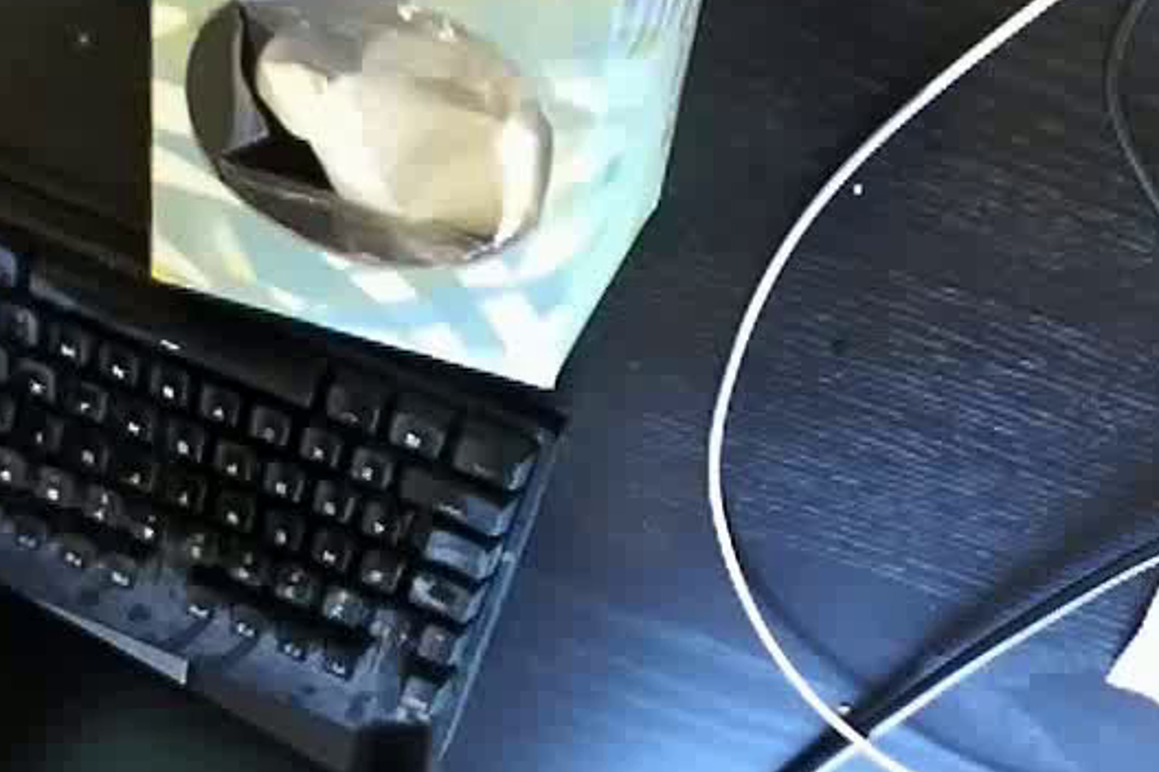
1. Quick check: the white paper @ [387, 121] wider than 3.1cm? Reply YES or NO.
YES
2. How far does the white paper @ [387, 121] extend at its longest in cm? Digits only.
7.2
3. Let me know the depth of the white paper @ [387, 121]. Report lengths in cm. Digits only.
38.6
